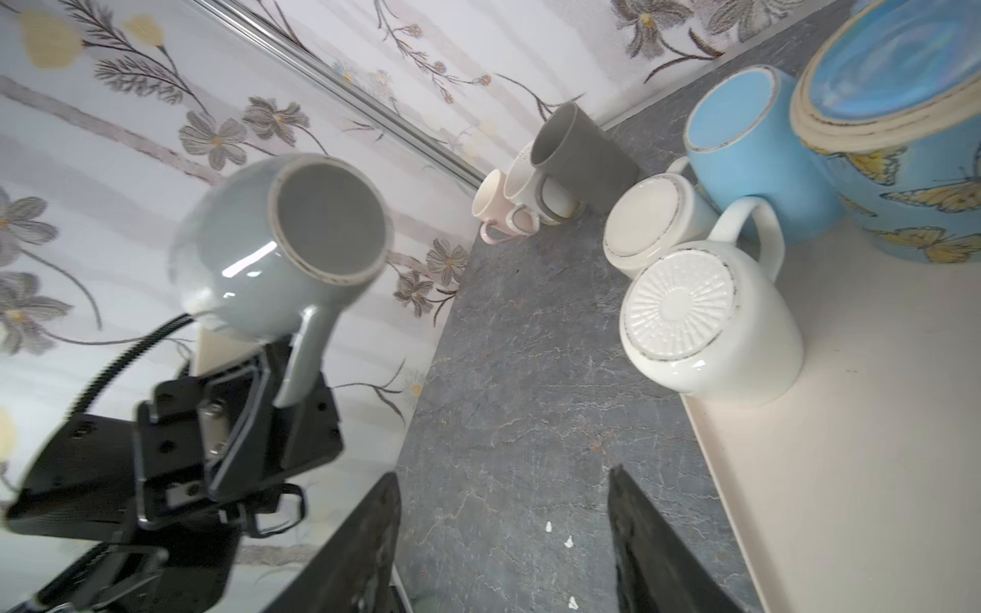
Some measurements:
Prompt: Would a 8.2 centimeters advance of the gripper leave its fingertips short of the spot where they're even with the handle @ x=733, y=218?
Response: yes

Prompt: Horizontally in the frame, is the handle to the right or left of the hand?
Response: right

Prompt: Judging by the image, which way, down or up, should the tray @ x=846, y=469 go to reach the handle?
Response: up

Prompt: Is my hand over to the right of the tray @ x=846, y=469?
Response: no

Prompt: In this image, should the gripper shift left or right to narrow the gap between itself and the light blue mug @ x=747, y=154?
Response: right

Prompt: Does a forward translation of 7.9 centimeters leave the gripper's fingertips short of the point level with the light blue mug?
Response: yes

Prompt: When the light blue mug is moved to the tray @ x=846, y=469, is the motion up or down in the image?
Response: down

